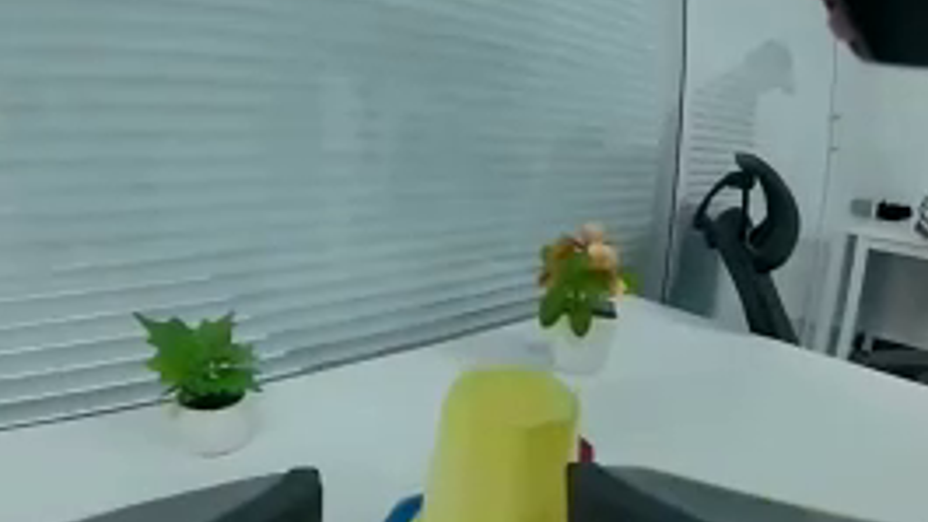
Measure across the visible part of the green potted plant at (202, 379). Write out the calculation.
Physical size ≈ 6.5 cm
Edges: (164, 389), (253, 368)
Apparent size = sqrt((253 - 164)^2 + (389 - 368)^2) = 91 px
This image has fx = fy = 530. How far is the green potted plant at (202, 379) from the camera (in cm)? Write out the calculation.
Depth = focal length * physical size / apparent size = 530 * 6.5 / 91 = 37.9 cm
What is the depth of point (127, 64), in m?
0.389
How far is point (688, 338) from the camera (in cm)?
64.4
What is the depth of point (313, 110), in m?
0.494
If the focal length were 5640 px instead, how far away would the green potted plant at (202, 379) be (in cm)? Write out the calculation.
Depth = focal length * physical size / apparent size = 5640 * 6.5 / 91 = 402.9 cm
